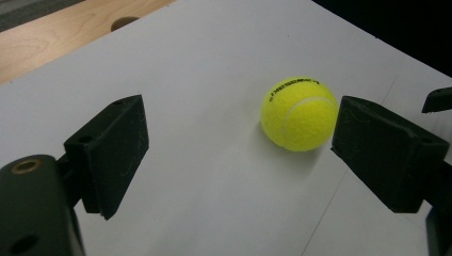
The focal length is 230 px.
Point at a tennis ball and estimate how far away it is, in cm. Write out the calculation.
Location: (300, 107)
Endpoints: (300, 77), (300, 150)
Size in the image = 150 - 77 = 73 px
Actual size ≈ 6.2 cm
Depth = focal length * actual size / size in the image = 230 * 6.2 / 73 = 19.5 cm
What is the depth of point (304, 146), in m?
0.193
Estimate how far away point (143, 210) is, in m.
0.179
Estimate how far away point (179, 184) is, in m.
0.195
